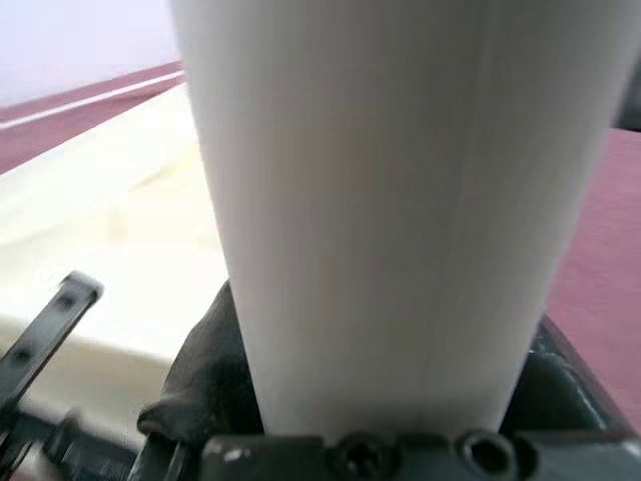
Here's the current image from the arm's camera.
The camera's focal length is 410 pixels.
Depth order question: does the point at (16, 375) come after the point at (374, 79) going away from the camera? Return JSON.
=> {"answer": true}
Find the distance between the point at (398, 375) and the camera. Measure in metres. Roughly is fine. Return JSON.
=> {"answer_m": 0.07}
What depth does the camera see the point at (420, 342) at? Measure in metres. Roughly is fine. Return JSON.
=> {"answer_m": 0.06}
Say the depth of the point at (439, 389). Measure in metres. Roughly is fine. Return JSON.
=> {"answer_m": 0.07}
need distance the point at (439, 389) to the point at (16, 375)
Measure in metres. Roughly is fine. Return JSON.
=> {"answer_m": 0.16}
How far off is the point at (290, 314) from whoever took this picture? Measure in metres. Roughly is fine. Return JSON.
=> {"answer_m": 0.06}
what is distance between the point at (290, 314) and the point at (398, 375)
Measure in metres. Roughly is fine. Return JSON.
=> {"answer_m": 0.02}
